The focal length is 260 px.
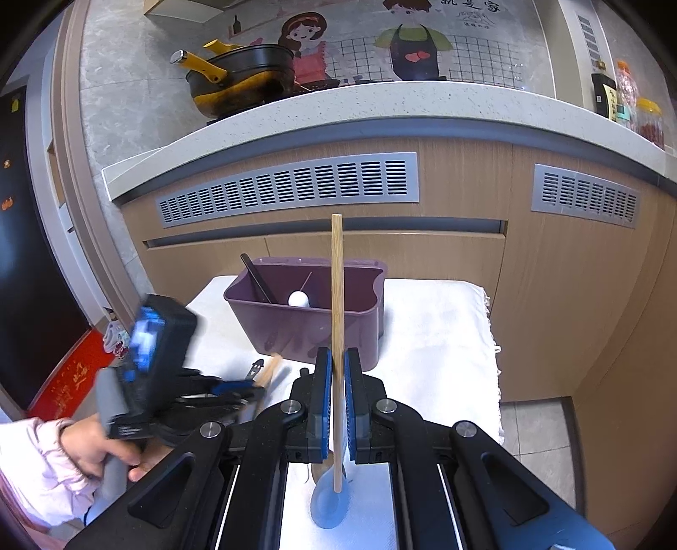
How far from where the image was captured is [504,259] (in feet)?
1.253

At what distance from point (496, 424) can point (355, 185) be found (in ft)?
1.253

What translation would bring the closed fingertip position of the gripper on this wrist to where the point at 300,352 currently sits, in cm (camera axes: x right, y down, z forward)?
(-4.7, 4.6, 19.0)

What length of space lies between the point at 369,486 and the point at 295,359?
0.191 m

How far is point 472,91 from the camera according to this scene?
236 mm

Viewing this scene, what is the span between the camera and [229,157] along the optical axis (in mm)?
405

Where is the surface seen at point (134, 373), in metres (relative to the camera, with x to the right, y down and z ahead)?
(-0.155, 0.066, 0.146)

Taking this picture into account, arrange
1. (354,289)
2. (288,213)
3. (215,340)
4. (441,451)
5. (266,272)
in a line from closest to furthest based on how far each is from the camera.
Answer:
(441,451) < (354,289) < (266,272) < (215,340) < (288,213)

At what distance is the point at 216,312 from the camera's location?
0.453 m

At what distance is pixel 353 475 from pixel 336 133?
439mm

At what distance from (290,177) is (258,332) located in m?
0.258

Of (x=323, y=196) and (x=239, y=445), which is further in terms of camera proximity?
(x=323, y=196)

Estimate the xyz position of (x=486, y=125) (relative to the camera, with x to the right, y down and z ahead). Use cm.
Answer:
(21.5, -23.3, 27.6)

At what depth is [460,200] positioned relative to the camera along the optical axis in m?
0.355

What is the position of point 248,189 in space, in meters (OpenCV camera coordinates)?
(-0.164, -0.179, 0.436)

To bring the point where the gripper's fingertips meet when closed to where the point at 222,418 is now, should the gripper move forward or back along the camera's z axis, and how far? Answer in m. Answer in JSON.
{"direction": "forward", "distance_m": 0.039}

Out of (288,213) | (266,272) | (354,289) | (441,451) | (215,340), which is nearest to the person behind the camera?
(441,451)

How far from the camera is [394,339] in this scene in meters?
0.344

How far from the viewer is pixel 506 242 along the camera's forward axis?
0.366 metres

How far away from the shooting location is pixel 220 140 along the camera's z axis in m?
0.364

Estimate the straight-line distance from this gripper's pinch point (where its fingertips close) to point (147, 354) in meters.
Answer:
0.137

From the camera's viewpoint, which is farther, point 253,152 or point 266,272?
point 253,152

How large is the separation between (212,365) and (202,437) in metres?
0.326

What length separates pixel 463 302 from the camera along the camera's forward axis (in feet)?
1.211

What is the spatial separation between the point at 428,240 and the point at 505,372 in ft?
1.377

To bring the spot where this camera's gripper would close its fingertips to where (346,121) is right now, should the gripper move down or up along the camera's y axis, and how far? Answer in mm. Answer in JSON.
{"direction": "up", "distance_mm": 270}

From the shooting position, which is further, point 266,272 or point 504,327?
point 504,327
